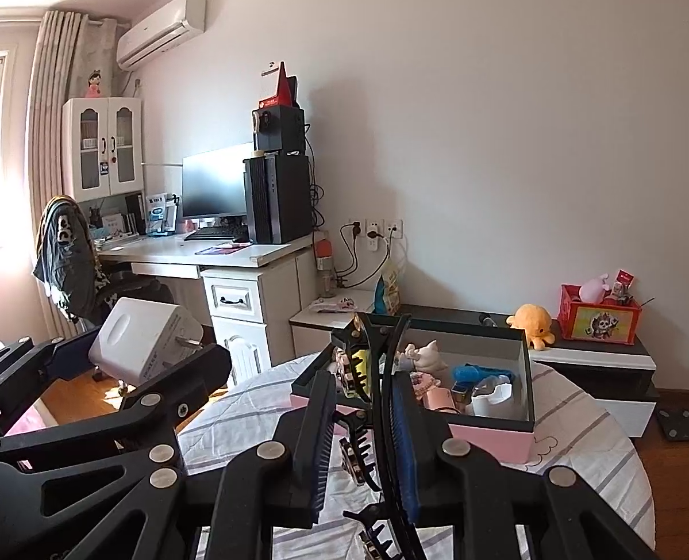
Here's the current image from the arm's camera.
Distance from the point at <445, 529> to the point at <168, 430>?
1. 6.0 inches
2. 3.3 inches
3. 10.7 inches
3
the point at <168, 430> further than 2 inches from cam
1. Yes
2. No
1
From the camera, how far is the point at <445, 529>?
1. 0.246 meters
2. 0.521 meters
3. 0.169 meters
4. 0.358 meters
1
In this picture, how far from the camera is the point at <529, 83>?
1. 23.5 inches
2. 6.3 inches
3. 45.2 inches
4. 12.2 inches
3
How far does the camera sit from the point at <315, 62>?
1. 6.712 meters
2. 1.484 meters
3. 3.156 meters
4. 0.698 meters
2
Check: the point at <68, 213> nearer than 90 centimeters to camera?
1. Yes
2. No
2
